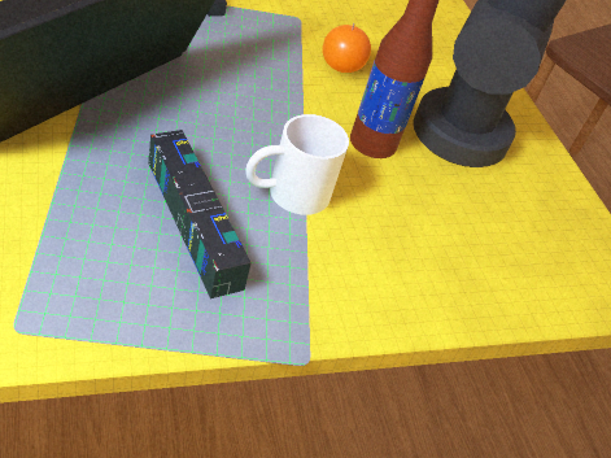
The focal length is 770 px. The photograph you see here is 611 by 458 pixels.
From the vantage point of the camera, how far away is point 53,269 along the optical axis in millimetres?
719

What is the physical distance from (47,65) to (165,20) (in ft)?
0.542

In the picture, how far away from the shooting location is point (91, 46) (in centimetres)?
76.8

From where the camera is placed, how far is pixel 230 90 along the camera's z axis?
959 mm

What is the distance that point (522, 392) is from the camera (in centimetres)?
168.4

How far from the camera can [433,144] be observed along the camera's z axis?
0.945 metres

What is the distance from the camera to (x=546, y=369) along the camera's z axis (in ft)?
5.711

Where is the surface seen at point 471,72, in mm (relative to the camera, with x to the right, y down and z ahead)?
(188, -178, 870)

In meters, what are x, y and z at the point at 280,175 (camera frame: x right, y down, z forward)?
(-0.026, -0.057, 0.815)

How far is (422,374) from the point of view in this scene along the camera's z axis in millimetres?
1660

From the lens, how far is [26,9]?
96.6cm

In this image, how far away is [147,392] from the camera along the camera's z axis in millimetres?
1492

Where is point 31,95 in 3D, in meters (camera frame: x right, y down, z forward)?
(-0.281, -0.137, 0.768)
